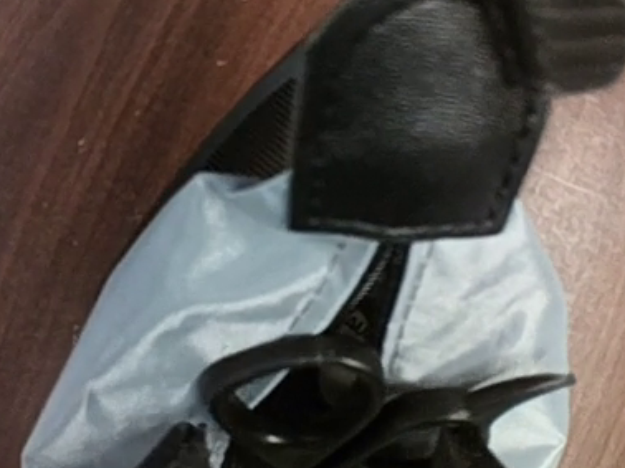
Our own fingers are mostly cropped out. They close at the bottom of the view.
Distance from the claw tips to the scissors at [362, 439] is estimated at 1.4 centimetres.
